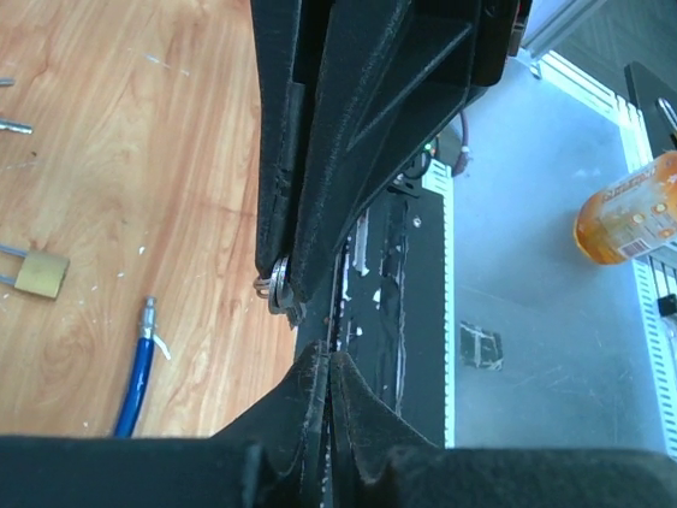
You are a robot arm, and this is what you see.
Which side of the brass padlock would you tap to send it toward the middle of the picture, right or left?
=> left
After flipping this image so top swaps with bottom, is the brass padlock on the left or right?
=> left
